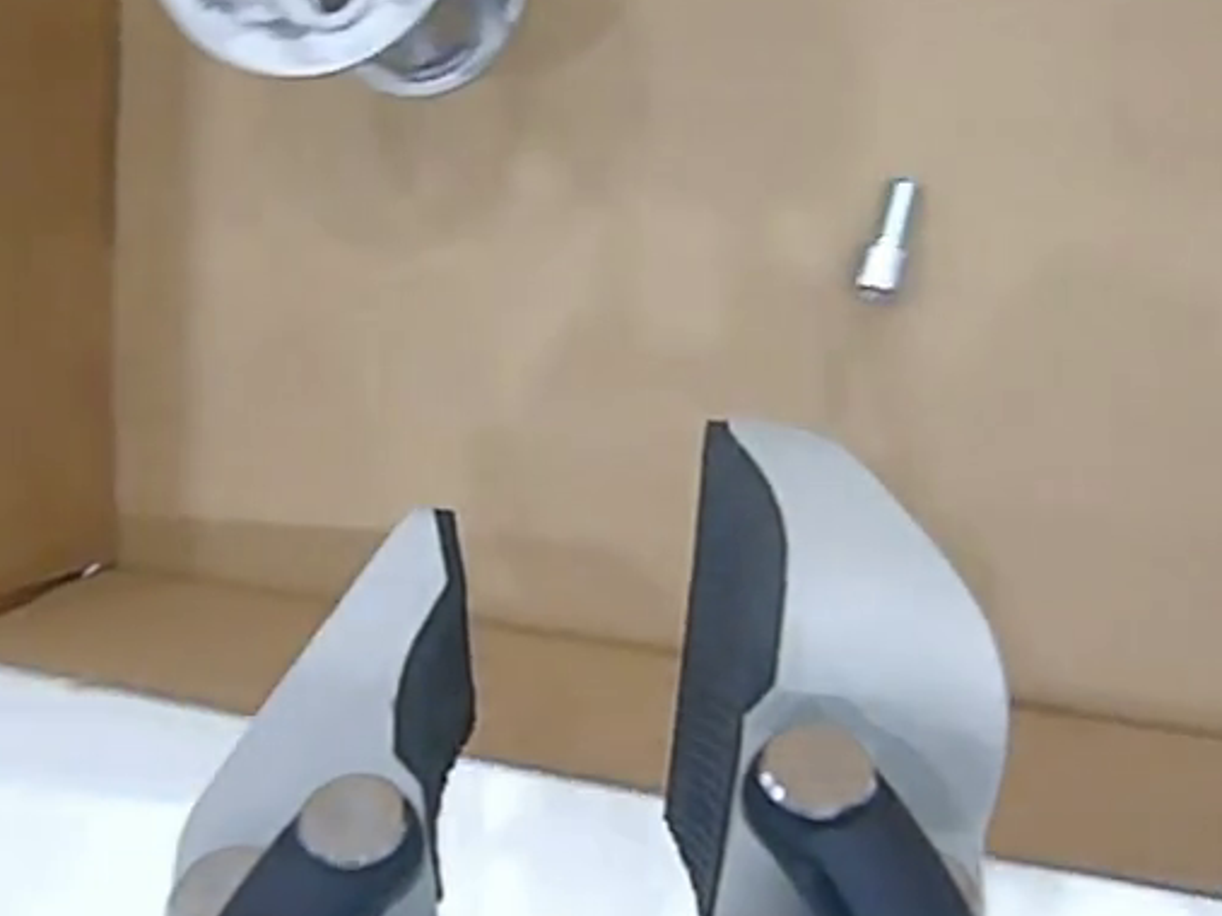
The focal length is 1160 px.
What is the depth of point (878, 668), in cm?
9.7
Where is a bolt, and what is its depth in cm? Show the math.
Pixel: (883, 242)
Endpoints: (871, 302), (912, 179)
Apparent size = sqrt((912 - 871)^2 + (302 - 179)^2) = 130 px
Actual size: about 2.5 cm
Distance = focal length * actual size / apparent size = 1160 * 2.5 / 130 = 22.3 cm
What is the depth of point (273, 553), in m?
0.259
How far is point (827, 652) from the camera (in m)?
0.097
